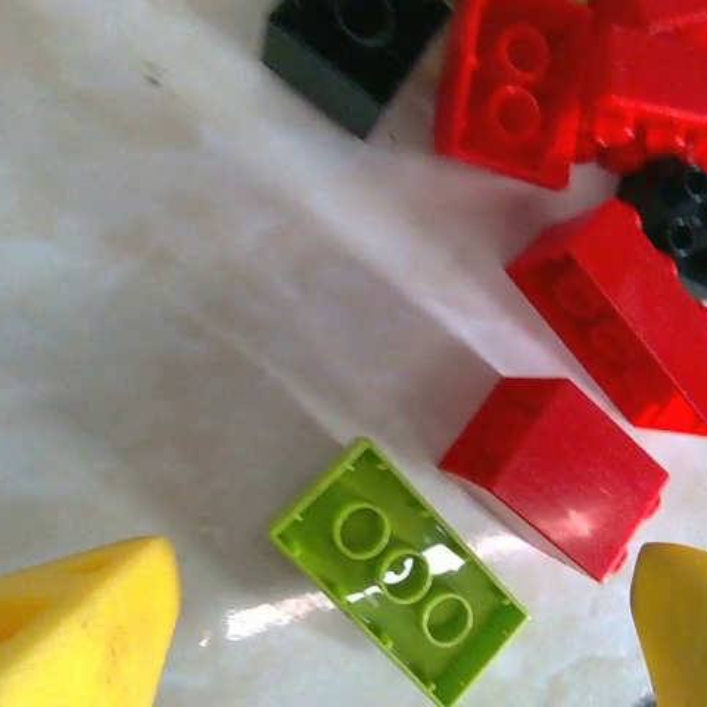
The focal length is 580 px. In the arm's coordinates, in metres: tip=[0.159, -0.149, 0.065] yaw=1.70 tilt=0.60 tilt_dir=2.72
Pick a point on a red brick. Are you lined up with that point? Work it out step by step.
Red brick: pixel (553, 475)
Going straight down, the gripper lands at: (342, 513)
Gap right in the image: about 0.044 m
Gap up in the image: about 0.009 m
Image right, in the arm's axes = (cos(yaw), sin(yaw)) = (cos(1.70), sin(1.70)) = (-0.129, 0.992)
Image up, in the arm's axes = (-sin(yaw), cos(yaw)) = (-0.992, -0.129)
Move = gap right * image right + gap up * image up = 0.044 * (-0.129, 0.992) + 0.009 * (-0.992, -0.129) = (-0.015, 0.042) m
Goal = tip + move = (0.159, -0.149) + (-0.015, 0.042) = (0.144, -0.107) m
Distance to move = sqrt((-0.015)^2 + 0.042^2) = 0.045 m
Lined up (within 0.02 m)? 0.045 >= 0.02, so no
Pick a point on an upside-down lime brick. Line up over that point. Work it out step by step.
Upside-down lime brick: pixel (396, 570)
Going straight down, the gripper lands at: (342, 513)
Gap right in the image: about 0.014 m
Gap up in the image: about -0.015 m
Image right, in the arm's axes = (cos(yaw), sin(yaw)) = (cos(1.70), sin(1.70)) = (-0.129, 0.992)
Image up, in the arm's axes = (-sin(yaw), cos(yaw)) = (-0.992, -0.129)
Move = gap right * image right + gap up * image up = 0.014 * (-0.129, 0.992) + (-0.015) * (-0.992, -0.129) = (0.013, 0.016) m
Goal = tip + move = (0.159, -0.149) + (0.013, 0.016) = (0.172, -0.133) m
Distance to move = sqrt(0.013^2 + 0.016^2) = 0.021 m
Already lined up (within 0.02 m)? 0.021 >= 0.02, so no
